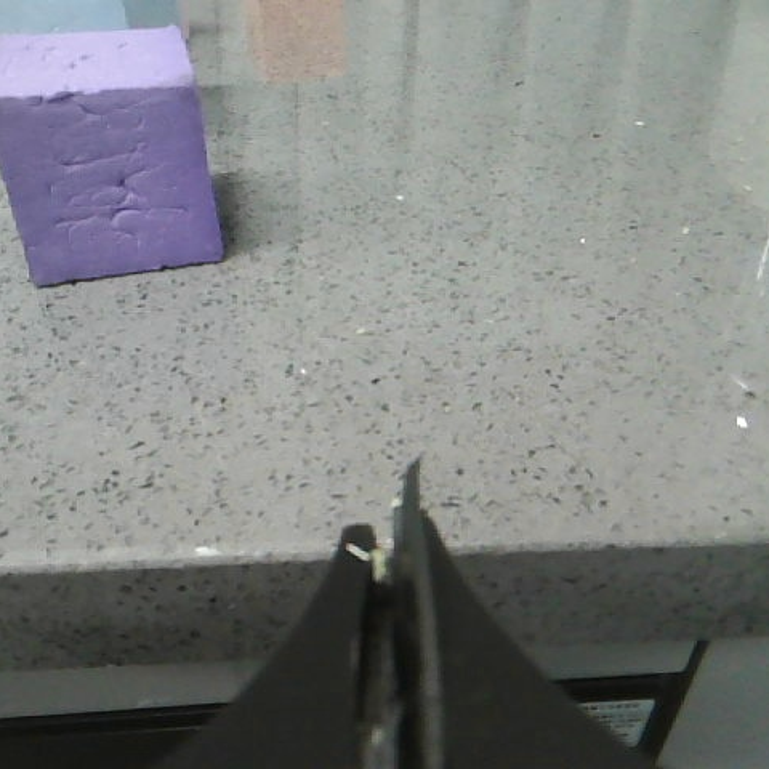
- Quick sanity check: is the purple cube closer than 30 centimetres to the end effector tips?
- Yes.
